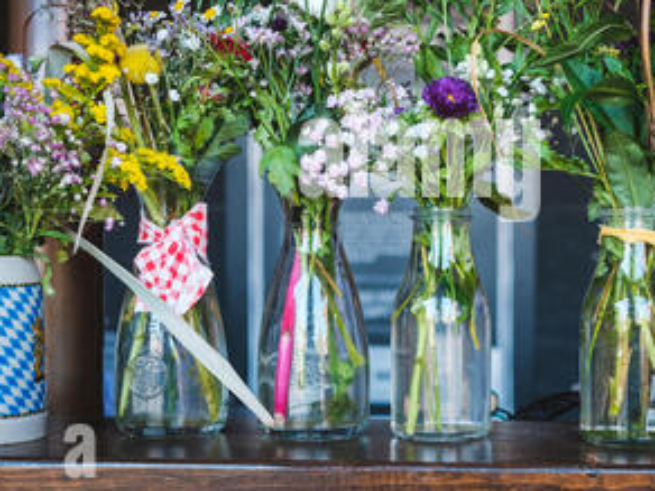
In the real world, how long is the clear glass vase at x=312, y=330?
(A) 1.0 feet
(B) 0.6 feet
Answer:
B
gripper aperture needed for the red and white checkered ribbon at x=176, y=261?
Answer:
0.2 feet
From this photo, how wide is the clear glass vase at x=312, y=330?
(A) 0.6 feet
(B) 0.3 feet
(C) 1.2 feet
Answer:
B
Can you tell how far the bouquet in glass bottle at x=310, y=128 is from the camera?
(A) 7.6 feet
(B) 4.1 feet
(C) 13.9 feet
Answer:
B
